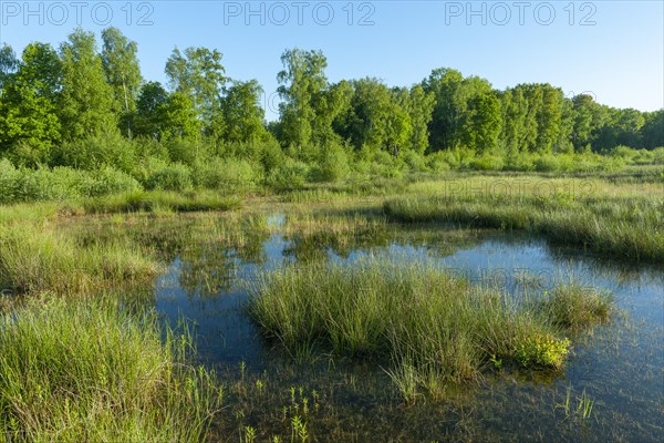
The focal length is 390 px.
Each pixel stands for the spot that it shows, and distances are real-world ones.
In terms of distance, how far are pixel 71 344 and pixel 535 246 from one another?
9323 mm

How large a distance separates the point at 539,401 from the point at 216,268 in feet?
20.8

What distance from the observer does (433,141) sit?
180ft

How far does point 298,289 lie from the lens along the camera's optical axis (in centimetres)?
530

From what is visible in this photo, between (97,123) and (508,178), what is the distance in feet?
95.9

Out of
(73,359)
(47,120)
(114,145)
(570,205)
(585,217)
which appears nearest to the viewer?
(73,359)

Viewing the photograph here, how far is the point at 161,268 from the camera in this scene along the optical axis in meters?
7.91

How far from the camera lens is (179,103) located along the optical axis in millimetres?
30516

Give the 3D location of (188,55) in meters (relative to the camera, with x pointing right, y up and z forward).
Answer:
(-12.30, 14.21, 33.09)

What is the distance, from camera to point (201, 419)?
132 inches

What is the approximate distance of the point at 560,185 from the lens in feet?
61.5

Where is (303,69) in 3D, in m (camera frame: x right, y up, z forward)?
(-2.70, 14.57, 36.91)

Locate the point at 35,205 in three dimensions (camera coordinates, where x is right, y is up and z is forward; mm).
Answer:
(-10608, 575, 13812)

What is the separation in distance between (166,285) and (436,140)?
52.2 metres

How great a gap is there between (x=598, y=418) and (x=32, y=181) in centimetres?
1957

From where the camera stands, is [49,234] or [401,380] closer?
[401,380]

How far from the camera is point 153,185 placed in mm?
20703

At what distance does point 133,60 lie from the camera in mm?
36844

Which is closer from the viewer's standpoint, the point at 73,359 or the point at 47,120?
the point at 73,359

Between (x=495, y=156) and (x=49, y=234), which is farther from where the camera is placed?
(x=495, y=156)

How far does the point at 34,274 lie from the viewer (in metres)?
6.59

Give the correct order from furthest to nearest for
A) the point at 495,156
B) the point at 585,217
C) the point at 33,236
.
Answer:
the point at 495,156 > the point at 585,217 > the point at 33,236

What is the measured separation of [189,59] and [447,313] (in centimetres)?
3530
